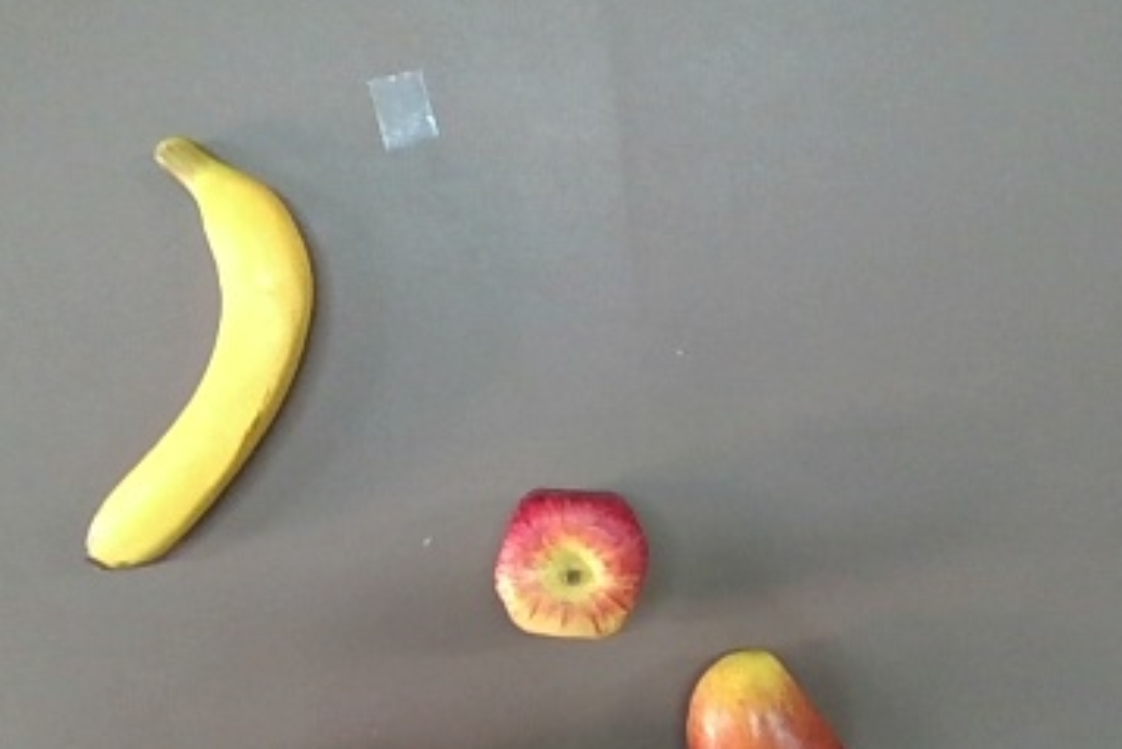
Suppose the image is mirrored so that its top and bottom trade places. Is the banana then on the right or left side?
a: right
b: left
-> b
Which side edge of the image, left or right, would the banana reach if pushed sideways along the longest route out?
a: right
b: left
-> a
